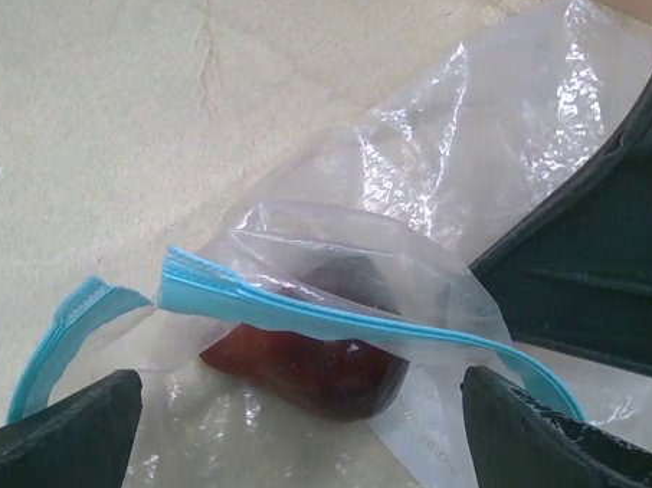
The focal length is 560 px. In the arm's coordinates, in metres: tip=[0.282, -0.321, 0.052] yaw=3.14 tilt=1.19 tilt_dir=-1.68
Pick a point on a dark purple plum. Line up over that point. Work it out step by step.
Dark purple plum: at (313, 360)
Spot straight below the gripper: (283, 394)
Offset right in the image ≈ 0.006 m
Offset up in the image ≈ 0.008 m
Image right, in the arm's axes = (cos(yaw), sin(yaw)) = (cos(3.14), sin(3.14)) = (-1.000, 0.002)
Image up, in the arm's axes = (-sin(yaw), cos(yaw)) = (-0.002, -1.000)
Move = offset right × image right + offset up × image up = 0.006 × (-1.000, 0.002) + 0.008 × (-0.002, -1.000) = (-0.006, -0.008) m
New position = tip + move = (0.282, -0.321) + (-0.006, -0.008) = (0.276, -0.329) m
Distance to move = √((-0.006)² + (-0.008)²) = 0.010 m
Lined up to begin with (within 0.02 m)? 0.010 < 0.02, so yes
